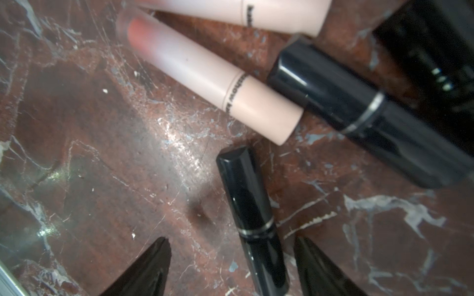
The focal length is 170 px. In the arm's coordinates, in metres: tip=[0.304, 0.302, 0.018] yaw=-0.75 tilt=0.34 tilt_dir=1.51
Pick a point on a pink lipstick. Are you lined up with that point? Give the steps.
Pink lipstick: at (213, 79)
Spot straight below the gripper: (236, 232)
Gap right in the image ≈ -0.008 m
Gap up in the image ≈ 0.082 m
Image right, in the arm's axes = (cos(yaw), sin(yaw)) = (cos(-0.75), sin(-0.75)) = (0.732, -0.682)
Image up, in the arm's axes = (-sin(yaw), cos(yaw)) = (0.682, 0.732)
Move = gap right × image right + gap up × image up = -0.008 × (0.732, -0.682) + 0.082 × (0.682, 0.732) = (0.050, 0.065) m
New position = tip + move = (0.304, 0.302) + (0.050, 0.065) = (0.354, 0.367) m
Distance to move = √(0.050² + 0.065²) = 0.082 m
Lined up (within 0.02 m)? 0.082 ≥ 0.02, so no
